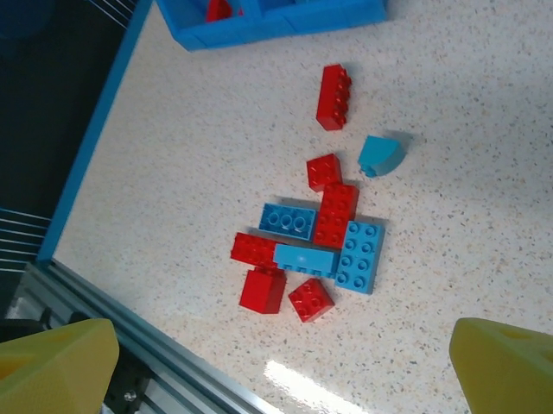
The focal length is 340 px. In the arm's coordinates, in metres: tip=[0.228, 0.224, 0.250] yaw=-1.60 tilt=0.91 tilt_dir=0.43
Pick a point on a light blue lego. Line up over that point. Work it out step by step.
Light blue lego: pixel (364, 239)
Where the gripper would land: (421, 327)
Gap right in the picture ≈ -0.037 m
Gap up in the picture ≈ 0.079 m
Picture right, in the arm's axes = (cos(yaw), sin(yaw)) = (cos(-1.60), sin(-1.60)) = (-0.029, -1.000)
Picture up, in the arm's axes = (-sin(yaw), cos(yaw)) = (1.000, -0.029)
Move = gap right × picture right + gap up × picture up = -0.037 × (-0.029, -1.000) + 0.079 × (1.000, -0.029) = (0.080, 0.035) m
Target = tip + move = (0.228, 0.224) + (0.080, 0.035) = (0.308, 0.259) m
Length of the move = √(0.080² + 0.035²) = 0.087 m
Lined up already (within 0.02 m)? 0.087 ≥ 0.02, so no
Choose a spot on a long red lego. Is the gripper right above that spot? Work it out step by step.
Long red lego: pixel (333, 98)
Where the gripper would land: (421, 327)
Gap right in the picture ≈ -0.052 m
Gap up in the picture ≈ 0.230 m
Picture right, in the arm's axes = (cos(yaw), sin(yaw)) = (cos(-1.60), sin(-1.60)) = (-0.029, -1.000)
Picture up, in the arm's axes = (-sin(yaw), cos(yaw)) = (1.000, -0.029)
Move = gap right × picture right + gap up × picture up = -0.052 × (-0.029, -1.000) + 0.230 × (1.000, -0.029) = (0.232, 0.045) m
Target = tip + move = (0.228, 0.224) + (0.232, 0.045) = (0.460, 0.269) m
Length of the move = √(0.232² + 0.045²) = 0.236 m
Lined up (within 0.02 m)? 0.236 ≥ 0.02, so no
